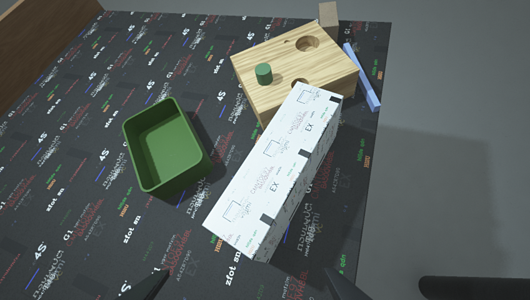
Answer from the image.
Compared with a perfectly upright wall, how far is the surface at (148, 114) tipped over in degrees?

0 deg

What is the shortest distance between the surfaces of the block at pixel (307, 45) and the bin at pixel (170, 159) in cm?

10.6 centimetres

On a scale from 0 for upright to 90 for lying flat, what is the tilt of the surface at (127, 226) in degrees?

90 deg

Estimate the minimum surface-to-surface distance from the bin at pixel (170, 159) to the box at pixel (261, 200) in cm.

9.0 centimetres

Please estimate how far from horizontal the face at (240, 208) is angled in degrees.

0 deg

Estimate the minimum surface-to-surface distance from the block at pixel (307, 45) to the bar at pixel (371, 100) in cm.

1.7 centimetres

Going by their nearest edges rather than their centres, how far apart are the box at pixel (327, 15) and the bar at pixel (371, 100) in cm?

1.6 centimetres

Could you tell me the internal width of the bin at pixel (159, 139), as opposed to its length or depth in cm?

10.0 centimetres

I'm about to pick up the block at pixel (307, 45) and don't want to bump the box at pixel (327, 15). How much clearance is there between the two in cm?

0.7 centimetres

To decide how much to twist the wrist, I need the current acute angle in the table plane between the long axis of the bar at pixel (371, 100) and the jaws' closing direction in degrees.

81 deg

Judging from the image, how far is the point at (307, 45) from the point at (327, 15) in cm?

8.0 centimetres

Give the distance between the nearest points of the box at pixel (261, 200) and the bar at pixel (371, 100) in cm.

7.8 centimetres

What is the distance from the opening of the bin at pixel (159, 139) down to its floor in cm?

4.3 centimetres

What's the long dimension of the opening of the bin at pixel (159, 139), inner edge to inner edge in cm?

15.6 centimetres

